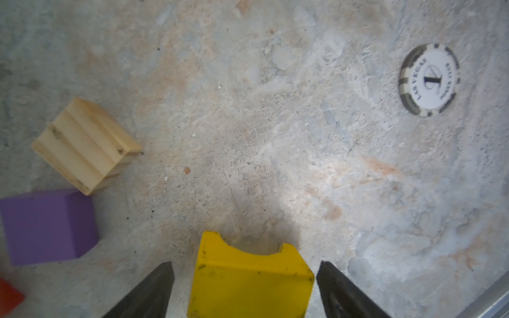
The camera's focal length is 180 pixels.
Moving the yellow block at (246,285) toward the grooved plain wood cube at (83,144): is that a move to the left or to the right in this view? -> left
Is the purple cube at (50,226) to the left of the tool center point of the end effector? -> yes
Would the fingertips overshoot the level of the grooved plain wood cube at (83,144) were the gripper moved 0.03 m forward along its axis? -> yes
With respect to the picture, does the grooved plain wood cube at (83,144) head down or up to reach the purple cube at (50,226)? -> down
